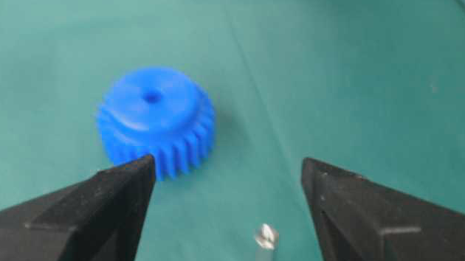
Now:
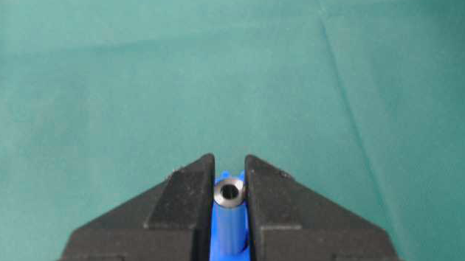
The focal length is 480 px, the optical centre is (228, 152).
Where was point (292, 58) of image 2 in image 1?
[205, 24]
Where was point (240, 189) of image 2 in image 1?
moved
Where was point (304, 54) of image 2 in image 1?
[213, 21]
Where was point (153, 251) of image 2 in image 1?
on the gripper
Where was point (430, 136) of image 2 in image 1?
[298, 62]
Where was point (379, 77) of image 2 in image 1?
[264, 32]
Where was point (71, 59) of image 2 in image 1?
[46, 30]
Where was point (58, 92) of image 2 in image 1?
[37, 49]
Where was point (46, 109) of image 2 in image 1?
[28, 59]
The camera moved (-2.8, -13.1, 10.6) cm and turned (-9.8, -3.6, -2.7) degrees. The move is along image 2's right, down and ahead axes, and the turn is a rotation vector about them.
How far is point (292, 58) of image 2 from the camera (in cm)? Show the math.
In image 1: (205, 24)
Lens distortion: small
Corrected for the turn = (205, 24) rotated by (9.8, 3.6, 2.7) degrees = (243, -69)
Disparity in y = -69 - 58 = -127 px
Pixels from centre = -69 - 152 = -221 px
Depth = (focal length · move down - pixels from centre · move ahead) / disparity = (480 · (-13.1) - (-221) · 10.6) / (-127) = (-6288 - (-2342.6)) / (-127) = -3945.4 / (-127) = 31.1 cm
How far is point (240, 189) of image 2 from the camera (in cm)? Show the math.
In image 1: it moved, so can't triangulate
Depth ≈ 14.6 cm
